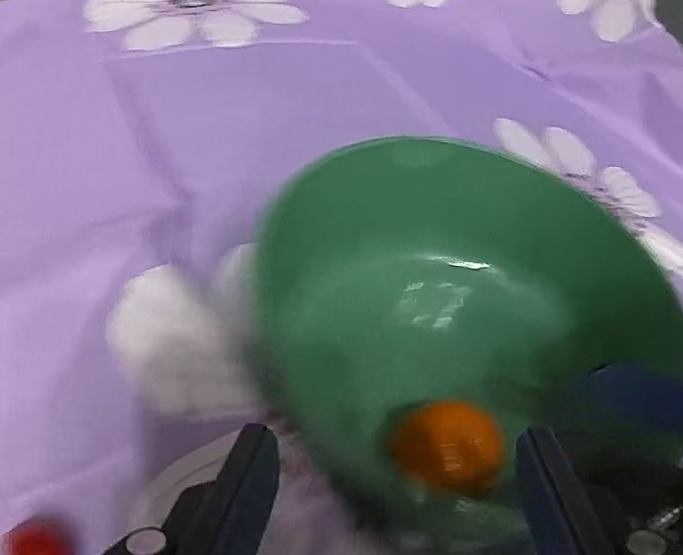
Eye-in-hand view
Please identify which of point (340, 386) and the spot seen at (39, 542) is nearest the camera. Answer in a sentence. The spot seen at (39, 542) is in front.
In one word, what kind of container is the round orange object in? Bowl
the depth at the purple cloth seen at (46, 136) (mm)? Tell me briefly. Maybe 318 mm.
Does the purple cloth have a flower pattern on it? Yes, the purple cloth is printed with white flowers.
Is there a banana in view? No, there is no banana in view.
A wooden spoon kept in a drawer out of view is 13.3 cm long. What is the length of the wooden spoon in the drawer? The wooden spoon in the drawer is 13.3 cm long.
